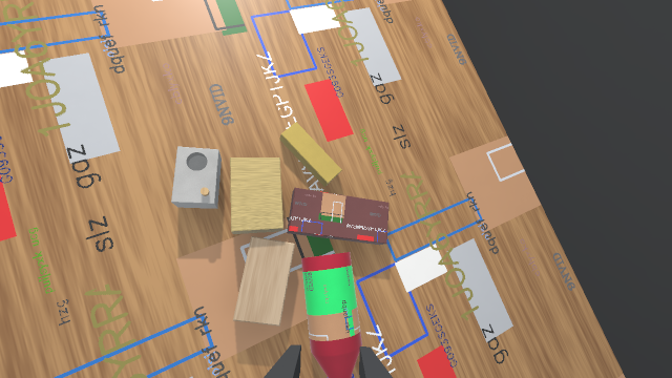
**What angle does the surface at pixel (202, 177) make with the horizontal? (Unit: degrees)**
0

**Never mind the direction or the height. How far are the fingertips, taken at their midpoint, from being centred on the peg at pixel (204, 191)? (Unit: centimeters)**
15

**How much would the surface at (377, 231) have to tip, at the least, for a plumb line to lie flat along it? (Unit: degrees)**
90

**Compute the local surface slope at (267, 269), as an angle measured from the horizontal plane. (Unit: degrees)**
0

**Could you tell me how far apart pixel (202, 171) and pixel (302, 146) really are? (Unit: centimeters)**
12

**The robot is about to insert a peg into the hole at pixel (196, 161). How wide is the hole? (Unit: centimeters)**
2

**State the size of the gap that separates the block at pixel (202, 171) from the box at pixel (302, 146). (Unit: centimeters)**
8

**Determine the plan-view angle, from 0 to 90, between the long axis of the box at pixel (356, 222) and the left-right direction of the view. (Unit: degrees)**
6

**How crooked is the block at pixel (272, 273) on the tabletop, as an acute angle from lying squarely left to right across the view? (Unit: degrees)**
81

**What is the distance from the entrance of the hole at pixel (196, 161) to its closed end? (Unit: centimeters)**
1

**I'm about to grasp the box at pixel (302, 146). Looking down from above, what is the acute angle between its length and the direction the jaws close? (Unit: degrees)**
43

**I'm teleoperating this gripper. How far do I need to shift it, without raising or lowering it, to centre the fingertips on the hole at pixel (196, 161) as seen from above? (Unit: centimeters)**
18

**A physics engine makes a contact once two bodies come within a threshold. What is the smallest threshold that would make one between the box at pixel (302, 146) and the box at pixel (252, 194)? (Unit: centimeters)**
3

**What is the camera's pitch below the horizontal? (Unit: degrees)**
70

